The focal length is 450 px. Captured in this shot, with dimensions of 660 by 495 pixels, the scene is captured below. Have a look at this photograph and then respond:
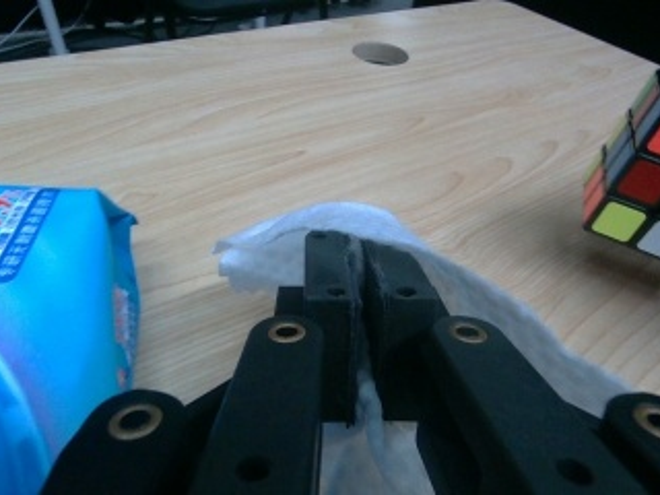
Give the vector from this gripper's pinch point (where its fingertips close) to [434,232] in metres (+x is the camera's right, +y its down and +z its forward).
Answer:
(0.050, -0.016, 0.122)

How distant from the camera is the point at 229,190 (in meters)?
0.24

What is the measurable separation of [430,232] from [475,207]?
1.48 inches

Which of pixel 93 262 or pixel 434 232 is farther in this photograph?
pixel 434 232

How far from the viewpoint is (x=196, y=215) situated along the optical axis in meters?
0.23

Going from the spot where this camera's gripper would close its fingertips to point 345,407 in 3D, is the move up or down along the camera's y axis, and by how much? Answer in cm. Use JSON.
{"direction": "down", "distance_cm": 2.1}

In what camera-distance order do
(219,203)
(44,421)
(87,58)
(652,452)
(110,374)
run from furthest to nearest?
(87,58)
(219,203)
(110,374)
(44,421)
(652,452)

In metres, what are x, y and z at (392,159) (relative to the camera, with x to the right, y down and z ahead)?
(0.038, -0.054, 0.279)

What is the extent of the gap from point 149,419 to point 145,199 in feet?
0.63

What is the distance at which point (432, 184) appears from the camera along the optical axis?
0.26 meters

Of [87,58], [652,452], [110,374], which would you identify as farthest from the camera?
[87,58]

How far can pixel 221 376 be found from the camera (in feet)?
0.54

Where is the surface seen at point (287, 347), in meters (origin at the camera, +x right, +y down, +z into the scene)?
(-0.007, 0.016, 0.069)

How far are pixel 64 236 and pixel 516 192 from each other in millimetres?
236

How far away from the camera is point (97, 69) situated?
324 mm

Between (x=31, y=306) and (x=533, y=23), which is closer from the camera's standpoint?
(x=31, y=306)

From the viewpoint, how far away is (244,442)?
0.169ft

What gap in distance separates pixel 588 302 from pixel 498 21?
0.38 m

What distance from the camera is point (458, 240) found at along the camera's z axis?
23.4 centimetres

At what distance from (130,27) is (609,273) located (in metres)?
2.04

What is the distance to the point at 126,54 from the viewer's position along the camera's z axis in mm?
346

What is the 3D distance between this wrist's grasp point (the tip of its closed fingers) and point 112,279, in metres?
0.07

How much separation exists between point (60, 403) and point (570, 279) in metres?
0.22

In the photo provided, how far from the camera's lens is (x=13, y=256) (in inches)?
4.46

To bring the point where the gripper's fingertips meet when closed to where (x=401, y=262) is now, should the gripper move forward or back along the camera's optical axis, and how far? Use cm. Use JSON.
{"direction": "back", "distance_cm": 2.0}

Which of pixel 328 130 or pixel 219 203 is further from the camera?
pixel 328 130

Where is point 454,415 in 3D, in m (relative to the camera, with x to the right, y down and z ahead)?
(0.017, 0.024, 0.063)
